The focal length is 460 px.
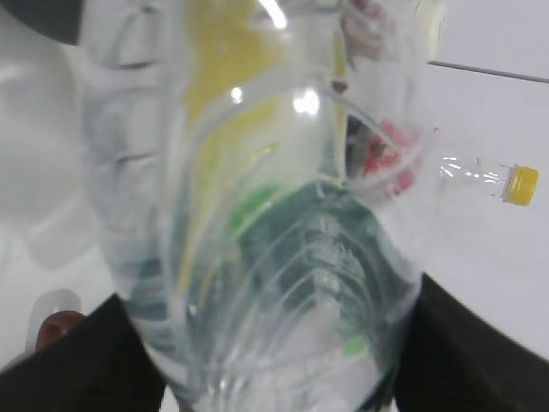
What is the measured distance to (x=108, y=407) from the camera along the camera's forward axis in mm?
77

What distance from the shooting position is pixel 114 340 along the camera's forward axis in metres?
0.081

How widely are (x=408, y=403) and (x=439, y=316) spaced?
0.026 metres

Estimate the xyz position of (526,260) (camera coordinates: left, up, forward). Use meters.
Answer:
(-0.286, -0.062, 0.526)

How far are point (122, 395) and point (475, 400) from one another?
0.192 feet

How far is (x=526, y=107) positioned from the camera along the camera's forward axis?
1.548ft

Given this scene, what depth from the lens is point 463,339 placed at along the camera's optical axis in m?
0.080

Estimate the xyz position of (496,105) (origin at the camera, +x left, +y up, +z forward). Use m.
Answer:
(-0.231, 0.105, 0.480)

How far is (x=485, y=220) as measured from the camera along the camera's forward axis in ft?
1.716

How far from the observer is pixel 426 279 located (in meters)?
0.103

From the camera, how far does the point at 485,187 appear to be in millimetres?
382

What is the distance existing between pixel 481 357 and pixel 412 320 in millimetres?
22

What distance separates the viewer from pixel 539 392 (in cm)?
6.4

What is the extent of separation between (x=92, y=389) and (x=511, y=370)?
2.46 inches

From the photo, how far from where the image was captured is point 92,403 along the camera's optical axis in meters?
0.070

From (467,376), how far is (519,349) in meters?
0.012

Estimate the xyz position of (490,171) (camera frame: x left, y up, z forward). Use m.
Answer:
(-0.176, 0.028, 0.377)

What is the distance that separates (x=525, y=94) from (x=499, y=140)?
0.052 m
